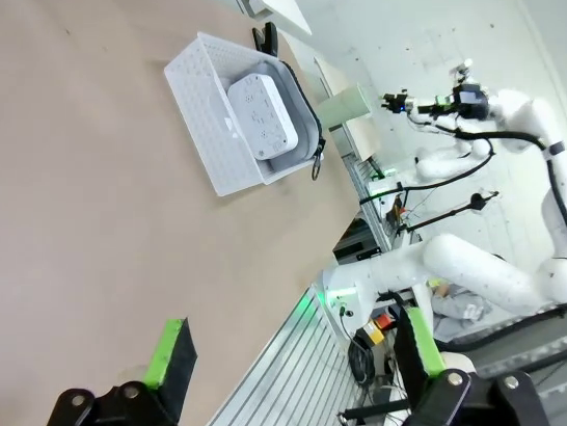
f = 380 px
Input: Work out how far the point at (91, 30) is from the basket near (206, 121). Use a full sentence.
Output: A string stretched from the point at (91, 30) to the basket near (206, 121) would measure 7 inches.
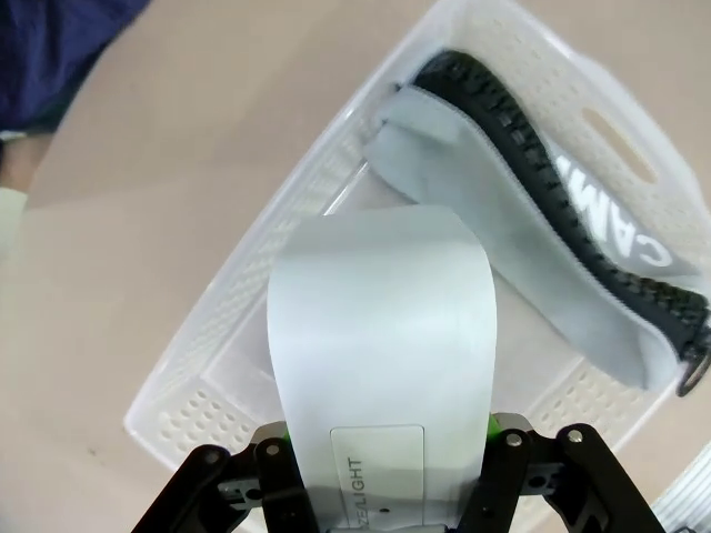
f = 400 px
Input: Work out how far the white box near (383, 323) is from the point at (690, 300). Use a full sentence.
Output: A string stretched from the white box near (383, 323) to the point at (690, 300) would measure 6 inches.
